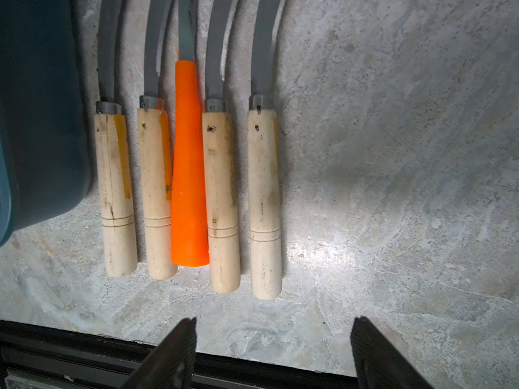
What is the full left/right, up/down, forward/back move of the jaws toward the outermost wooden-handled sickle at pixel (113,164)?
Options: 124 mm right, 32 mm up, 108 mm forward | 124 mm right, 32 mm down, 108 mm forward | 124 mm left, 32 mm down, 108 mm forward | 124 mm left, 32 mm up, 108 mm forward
124 mm left, 32 mm up, 108 mm forward
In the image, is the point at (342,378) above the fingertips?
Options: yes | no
no
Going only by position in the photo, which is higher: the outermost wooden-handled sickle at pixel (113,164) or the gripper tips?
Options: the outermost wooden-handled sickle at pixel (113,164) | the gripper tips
the outermost wooden-handled sickle at pixel (113,164)
